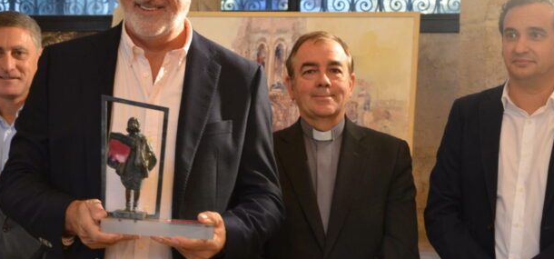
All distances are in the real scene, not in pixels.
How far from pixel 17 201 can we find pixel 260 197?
0.77 metres

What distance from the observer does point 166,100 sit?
8.11ft

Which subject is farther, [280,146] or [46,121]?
[280,146]

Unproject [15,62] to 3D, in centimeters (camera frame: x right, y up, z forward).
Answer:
(-130, 34, 376)

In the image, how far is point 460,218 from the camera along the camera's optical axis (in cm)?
350

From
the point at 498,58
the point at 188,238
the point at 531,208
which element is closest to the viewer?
the point at 188,238

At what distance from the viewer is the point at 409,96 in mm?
4760

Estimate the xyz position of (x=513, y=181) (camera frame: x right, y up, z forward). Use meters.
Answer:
(1.04, -0.23, 3.36)

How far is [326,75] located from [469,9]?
1967mm

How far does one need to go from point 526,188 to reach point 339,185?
81 cm

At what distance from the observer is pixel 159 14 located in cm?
250

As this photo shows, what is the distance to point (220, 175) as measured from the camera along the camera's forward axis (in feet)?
8.04

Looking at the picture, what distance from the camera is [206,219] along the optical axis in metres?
2.23

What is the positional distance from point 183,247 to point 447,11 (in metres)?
5.16

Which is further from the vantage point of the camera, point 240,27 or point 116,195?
point 240,27

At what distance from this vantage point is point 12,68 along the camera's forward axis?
12.2 feet

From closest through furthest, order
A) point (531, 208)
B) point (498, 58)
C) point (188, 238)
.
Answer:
point (188, 238) → point (531, 208) → point (498, 58)

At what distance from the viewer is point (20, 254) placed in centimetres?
340

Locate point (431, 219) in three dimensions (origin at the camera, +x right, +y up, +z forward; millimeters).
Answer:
(711, -413, 3512)

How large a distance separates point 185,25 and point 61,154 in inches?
24.7

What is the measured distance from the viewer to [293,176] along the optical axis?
3.33 meters

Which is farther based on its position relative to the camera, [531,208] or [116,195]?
[531,208]

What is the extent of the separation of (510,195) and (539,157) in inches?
8.2
